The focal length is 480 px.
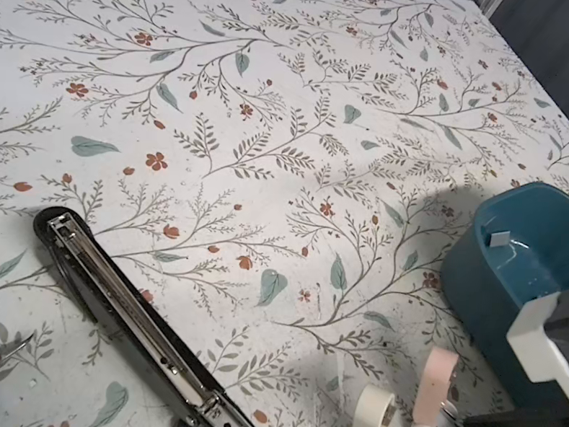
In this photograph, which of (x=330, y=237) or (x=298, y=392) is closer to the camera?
(x=298, y=392)

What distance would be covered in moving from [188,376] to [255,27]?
37.1 cm

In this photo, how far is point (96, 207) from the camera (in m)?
0.335

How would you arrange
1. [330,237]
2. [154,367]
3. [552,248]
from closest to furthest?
[154,367], [330,237], [552,248]

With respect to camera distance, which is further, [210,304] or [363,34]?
[363,34]

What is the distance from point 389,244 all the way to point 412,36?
0.343 meters

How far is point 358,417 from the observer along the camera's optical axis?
0.249 meters

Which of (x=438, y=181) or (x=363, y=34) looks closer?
(x=438, y=181)

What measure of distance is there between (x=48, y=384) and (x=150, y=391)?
54 mm

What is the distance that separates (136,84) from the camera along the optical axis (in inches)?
16.35

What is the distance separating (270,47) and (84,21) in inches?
7.00

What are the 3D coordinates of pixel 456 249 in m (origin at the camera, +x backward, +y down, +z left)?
(-0.391, 0.028, -0.140)

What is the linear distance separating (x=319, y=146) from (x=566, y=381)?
0.291 m

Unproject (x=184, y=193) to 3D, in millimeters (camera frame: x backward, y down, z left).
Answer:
(-369, -12, 74)

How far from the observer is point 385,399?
24.8 centimetres

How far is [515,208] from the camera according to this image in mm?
437

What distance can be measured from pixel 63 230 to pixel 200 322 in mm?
98

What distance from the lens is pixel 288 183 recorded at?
16.38 inches

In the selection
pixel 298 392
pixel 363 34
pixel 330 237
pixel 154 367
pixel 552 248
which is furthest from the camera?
pixel 363 34

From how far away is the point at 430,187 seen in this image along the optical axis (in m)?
0.486

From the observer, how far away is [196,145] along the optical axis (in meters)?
0.401

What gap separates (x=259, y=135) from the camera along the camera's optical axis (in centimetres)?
43.7

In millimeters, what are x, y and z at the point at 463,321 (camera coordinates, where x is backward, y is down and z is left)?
(-390, 84, -148)
